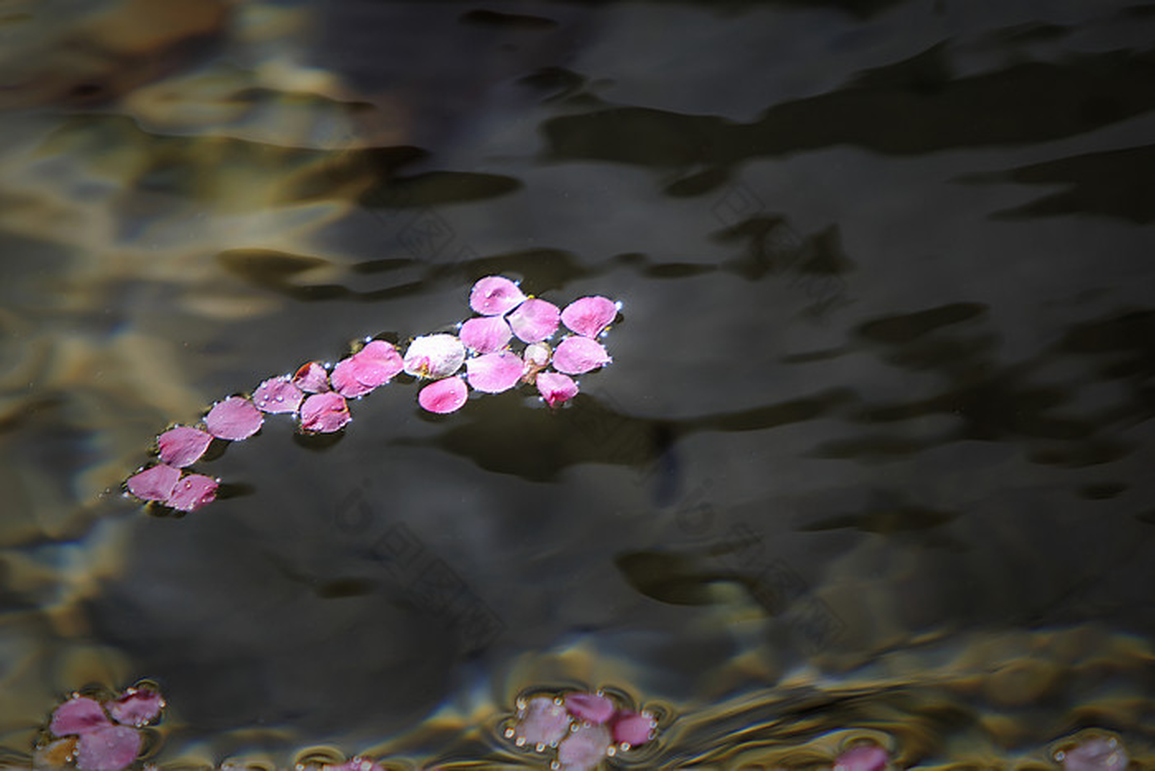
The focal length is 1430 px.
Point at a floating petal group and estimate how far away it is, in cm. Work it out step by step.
Location: (380, 362)
Edges: (126, 481), (617, 309)
Span in the image = √((617 − 126)² + (481 − 309)²) = 520 px
Physical span ≈ 12.5 cm
Depth = focal length × physical span ÷ span in the image = 1430 × 12.5 ÷ 520 = 34.4 cm
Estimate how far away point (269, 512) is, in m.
0.335
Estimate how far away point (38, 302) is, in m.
0.347
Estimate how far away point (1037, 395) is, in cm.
34.2
